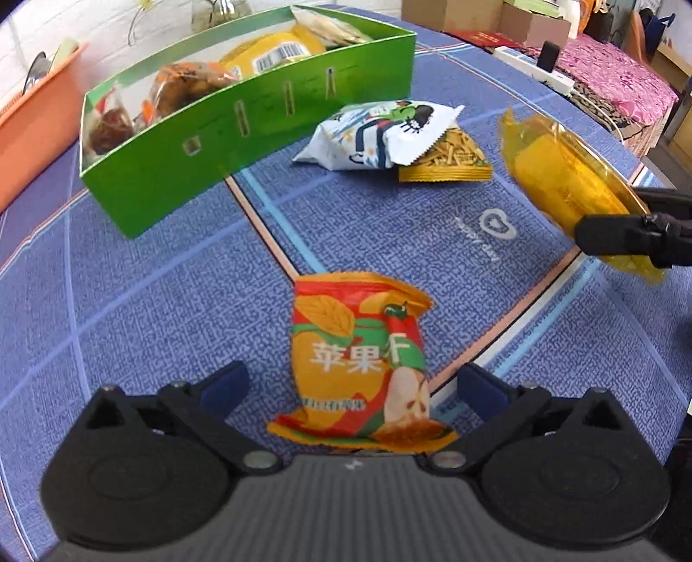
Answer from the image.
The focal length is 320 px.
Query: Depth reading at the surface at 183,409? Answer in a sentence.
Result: The surface at 183,409 appears at a camera distance of 7.6 centimetres.
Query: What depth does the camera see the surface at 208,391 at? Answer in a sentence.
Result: Measured from the camera, the surface at 208,391 is 10.1 centimetres away.
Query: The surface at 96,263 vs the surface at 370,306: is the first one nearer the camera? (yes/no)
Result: no
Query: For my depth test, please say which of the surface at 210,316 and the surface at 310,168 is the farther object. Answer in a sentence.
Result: Of the surface at 210,316 and the surface at 310,168, the more distant from the viewpoint is the surface at 310,168.
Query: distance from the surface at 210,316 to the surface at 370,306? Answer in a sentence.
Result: The segment joining the surface at 210,316 and the surface at 370,306 has a length of 8.8 centimetres.
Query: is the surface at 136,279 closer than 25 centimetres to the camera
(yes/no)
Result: yes
